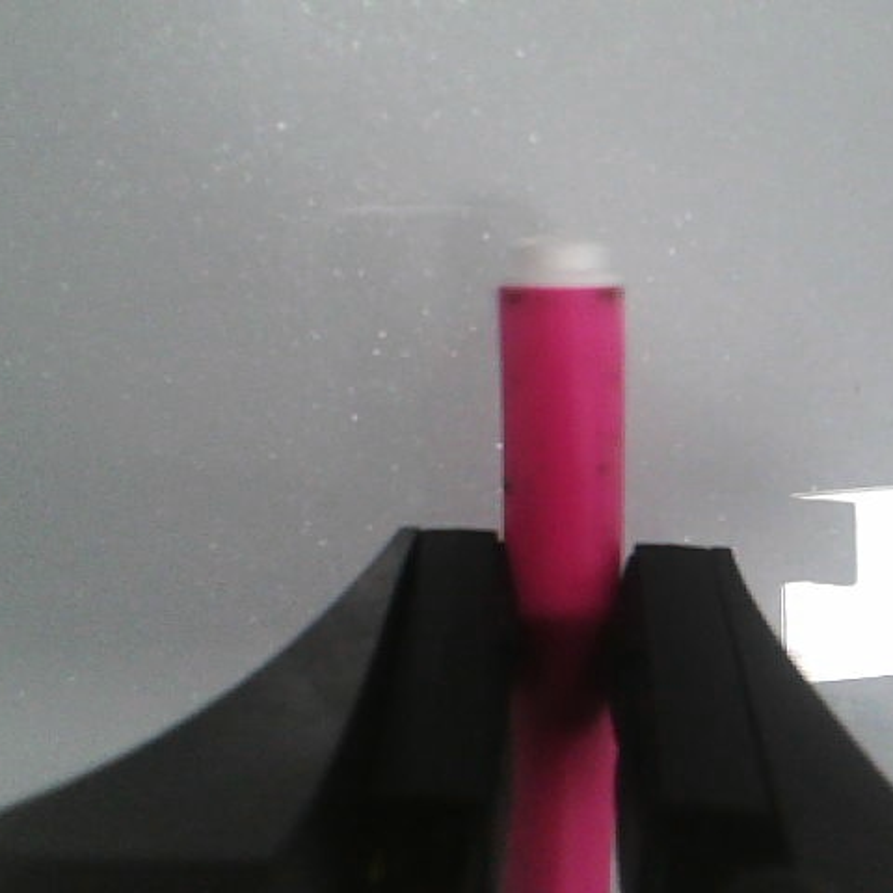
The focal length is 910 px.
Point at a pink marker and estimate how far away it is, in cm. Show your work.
Location: (562, 449)
Edge pixels: (512, 569), (618, 569)
Apparent size = 618 - 512 = 106 px
Real size ≈ 1.3 cm
Depth = focal length × real size / apparent size = 910 × 1.3 / 106 = 11.2 cm
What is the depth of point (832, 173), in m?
0.121
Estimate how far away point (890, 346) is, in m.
0.126
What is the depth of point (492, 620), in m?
0.097
